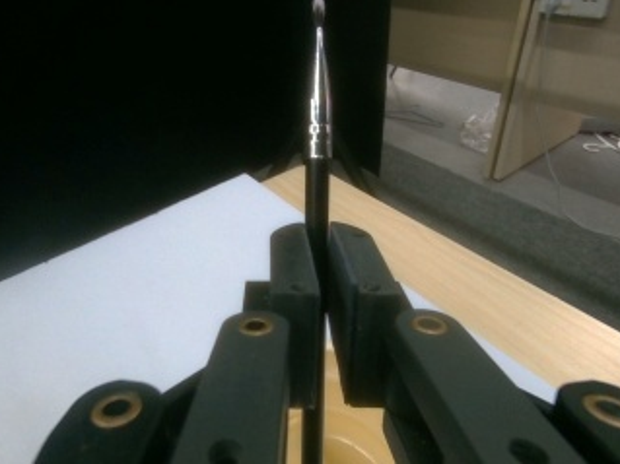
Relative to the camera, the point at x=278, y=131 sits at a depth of 112.0 cm.
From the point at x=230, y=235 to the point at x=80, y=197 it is 51.0 cm.
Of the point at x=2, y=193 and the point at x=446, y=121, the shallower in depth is the point at x=2, y=193.
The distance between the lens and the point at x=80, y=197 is 78.9 cm.
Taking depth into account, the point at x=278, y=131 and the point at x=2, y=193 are 65.4 cm apart.
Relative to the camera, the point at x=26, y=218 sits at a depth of 73.2 cm.
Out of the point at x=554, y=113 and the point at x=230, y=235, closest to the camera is the point at x=230, y=235.
